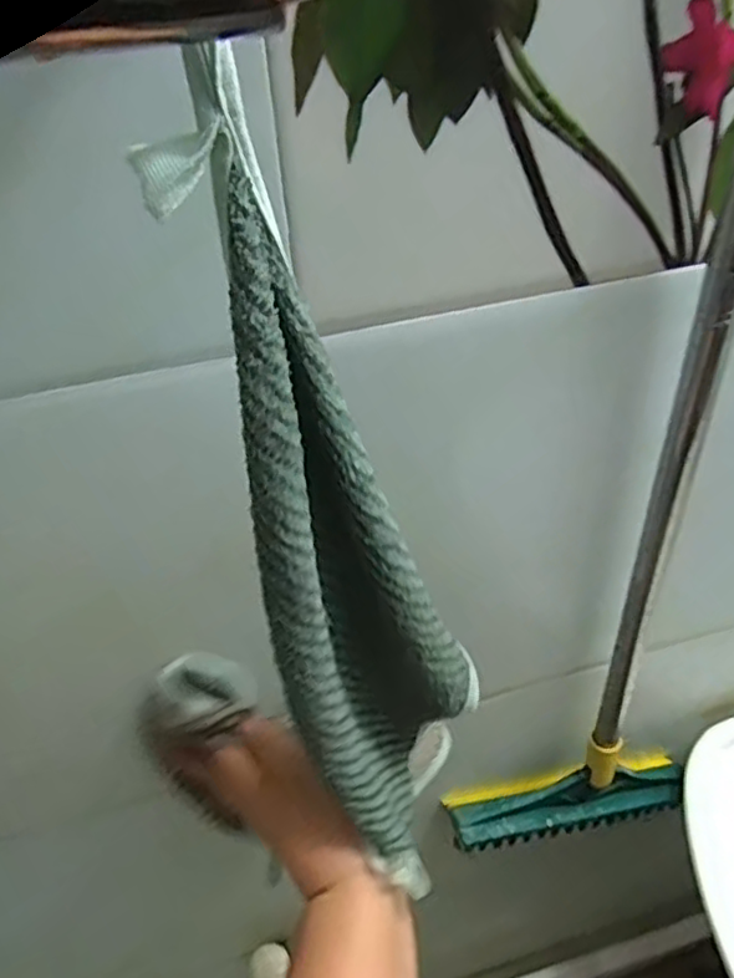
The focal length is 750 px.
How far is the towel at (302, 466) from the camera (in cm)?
29.0
